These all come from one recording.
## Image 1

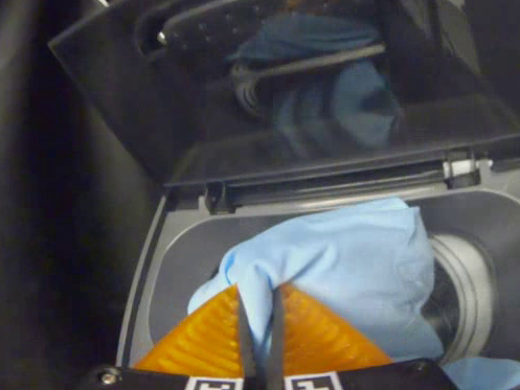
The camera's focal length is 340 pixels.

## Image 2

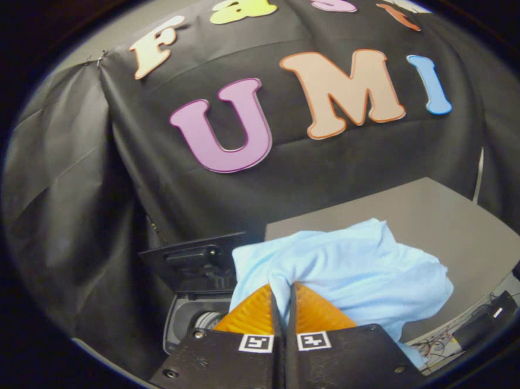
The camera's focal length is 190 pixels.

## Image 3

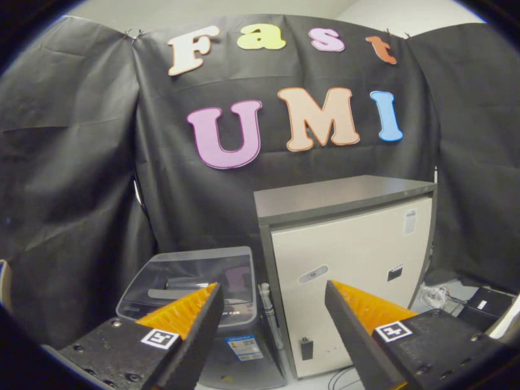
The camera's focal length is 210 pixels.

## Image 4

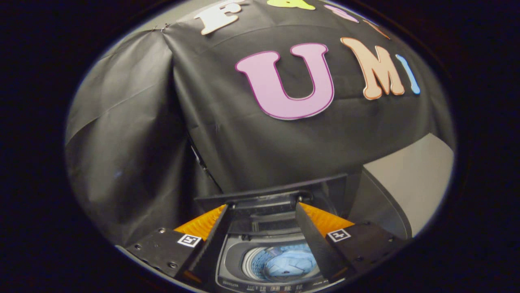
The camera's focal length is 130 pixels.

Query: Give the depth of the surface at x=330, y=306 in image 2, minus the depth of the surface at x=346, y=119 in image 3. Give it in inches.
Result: -22.8
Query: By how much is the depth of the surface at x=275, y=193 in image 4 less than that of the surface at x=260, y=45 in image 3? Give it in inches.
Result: 14.9
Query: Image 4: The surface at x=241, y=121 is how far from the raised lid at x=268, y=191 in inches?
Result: 12.5
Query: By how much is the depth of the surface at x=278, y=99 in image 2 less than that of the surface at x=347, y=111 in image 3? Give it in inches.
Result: 8.0
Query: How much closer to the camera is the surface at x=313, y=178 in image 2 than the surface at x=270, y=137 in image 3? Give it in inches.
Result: 4.2
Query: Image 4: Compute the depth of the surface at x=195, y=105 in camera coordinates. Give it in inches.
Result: 16.0
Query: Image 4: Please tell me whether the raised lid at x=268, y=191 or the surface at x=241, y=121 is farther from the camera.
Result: surface at x=241, y=121
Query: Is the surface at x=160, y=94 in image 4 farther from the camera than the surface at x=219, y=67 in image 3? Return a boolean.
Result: False
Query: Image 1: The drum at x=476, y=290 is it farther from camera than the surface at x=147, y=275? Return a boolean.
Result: False
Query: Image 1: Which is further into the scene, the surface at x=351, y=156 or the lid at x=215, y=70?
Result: surface at x=351, y=156
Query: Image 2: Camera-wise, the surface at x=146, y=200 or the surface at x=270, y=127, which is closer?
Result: surface at x=270, y=127
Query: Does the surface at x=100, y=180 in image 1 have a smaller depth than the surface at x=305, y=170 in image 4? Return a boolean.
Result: True
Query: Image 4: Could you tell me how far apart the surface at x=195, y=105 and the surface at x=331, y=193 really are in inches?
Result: 19.9
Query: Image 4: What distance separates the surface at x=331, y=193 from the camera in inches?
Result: 9.3
